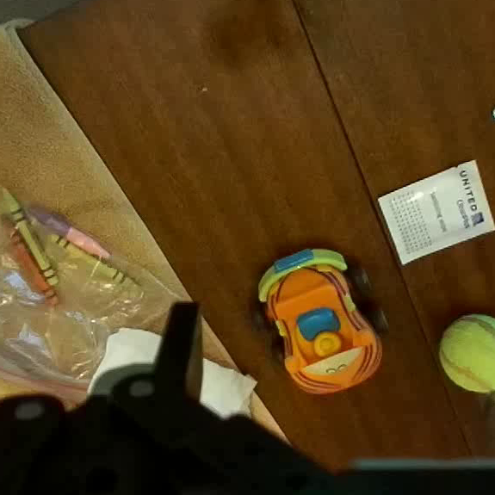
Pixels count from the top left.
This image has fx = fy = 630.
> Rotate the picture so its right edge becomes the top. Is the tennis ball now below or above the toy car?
above
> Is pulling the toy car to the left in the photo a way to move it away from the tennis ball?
yes
